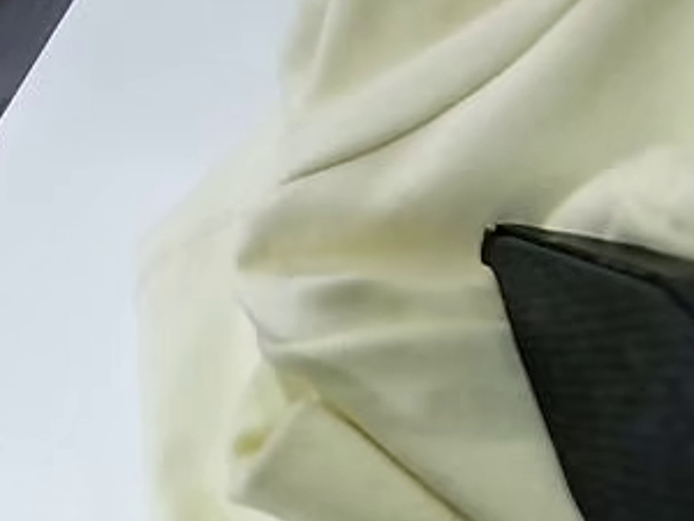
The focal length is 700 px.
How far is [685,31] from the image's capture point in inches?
4.39

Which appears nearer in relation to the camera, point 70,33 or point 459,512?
point 459,512

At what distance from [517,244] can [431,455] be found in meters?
0.031

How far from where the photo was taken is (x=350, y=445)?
98 millimetres

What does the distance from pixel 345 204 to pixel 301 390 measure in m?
0.030

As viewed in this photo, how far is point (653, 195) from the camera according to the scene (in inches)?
3.84

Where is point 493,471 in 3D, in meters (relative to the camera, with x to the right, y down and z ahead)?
(0.018, 0.027, 0.098)

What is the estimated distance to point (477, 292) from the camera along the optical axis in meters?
0.095

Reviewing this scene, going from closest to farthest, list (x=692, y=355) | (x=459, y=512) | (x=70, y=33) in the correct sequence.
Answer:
(x=692, y=355), (x=459, y=512), (x=70, y=33)

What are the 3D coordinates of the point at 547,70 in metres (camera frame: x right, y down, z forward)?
(0.029, -0.029, 0.113)

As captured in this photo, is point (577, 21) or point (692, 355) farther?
point (577, 21)

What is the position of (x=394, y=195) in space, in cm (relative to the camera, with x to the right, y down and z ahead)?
(0.7, -1.0, 10.6)

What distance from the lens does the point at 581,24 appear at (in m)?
0.114

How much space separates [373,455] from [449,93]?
0.061 metres

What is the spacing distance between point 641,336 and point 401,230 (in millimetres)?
39

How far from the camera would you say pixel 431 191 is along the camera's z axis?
10.5 cm

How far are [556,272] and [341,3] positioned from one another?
81mm

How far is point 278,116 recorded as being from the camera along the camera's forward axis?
0.194 metres

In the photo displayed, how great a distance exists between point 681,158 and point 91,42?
1.169 feet

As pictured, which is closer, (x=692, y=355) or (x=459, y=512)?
(x=692, y=355)

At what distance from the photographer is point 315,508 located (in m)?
0.101

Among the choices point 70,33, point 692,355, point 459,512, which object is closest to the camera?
point 692,355

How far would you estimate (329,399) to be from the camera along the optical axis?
0.091m
